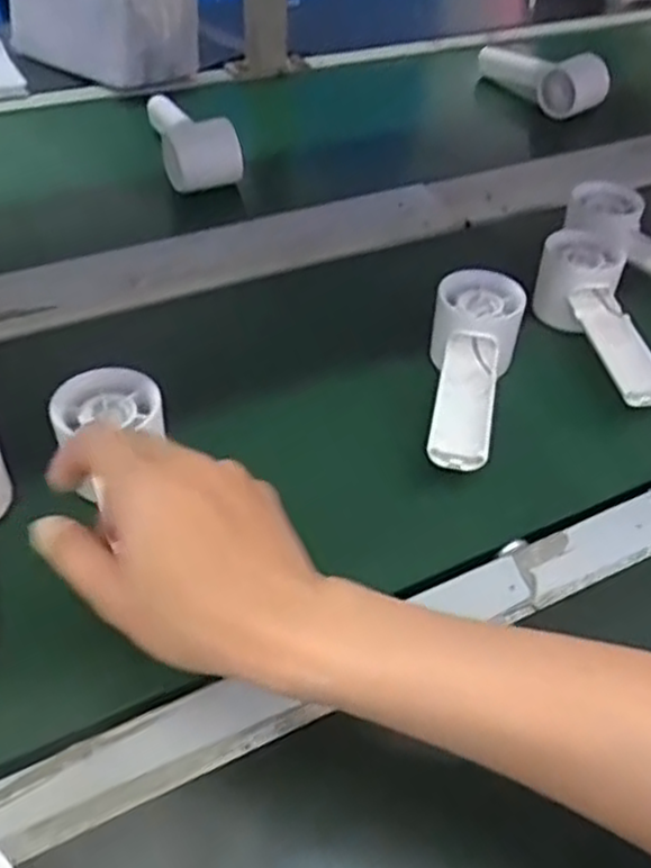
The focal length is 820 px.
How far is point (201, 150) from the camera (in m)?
0.735
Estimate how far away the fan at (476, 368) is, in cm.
51.7
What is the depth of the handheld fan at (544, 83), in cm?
93.8
